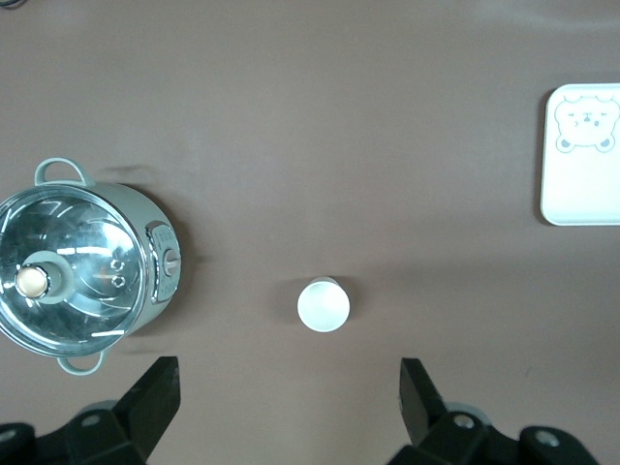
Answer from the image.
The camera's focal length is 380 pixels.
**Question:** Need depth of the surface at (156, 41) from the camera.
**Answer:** 601 millimeters

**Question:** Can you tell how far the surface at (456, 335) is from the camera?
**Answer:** 641 millimeters

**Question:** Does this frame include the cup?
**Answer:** yes

